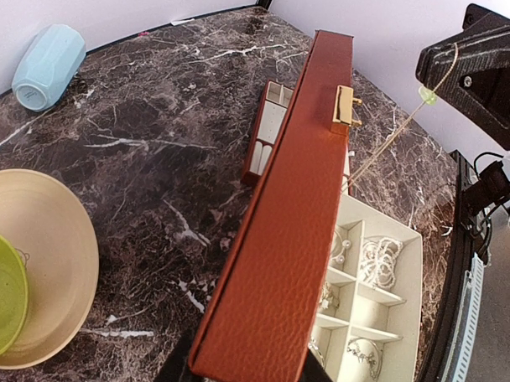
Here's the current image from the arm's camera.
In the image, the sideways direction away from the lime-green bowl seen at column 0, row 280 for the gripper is right.
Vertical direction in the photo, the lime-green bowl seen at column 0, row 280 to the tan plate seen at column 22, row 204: up.
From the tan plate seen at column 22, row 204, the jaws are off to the right as seen in the photo.
